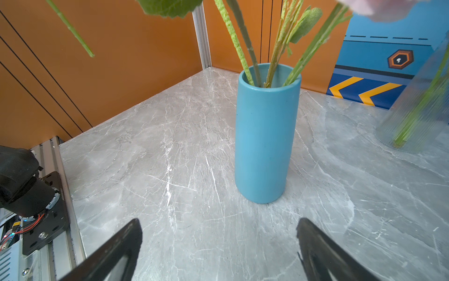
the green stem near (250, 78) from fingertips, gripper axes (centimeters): 4.3 right, 5.8 up and 15.0 forward
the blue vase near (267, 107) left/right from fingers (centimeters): 5.5 right
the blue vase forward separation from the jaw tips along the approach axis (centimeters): 10.6
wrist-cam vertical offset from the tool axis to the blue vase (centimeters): 3.5 up
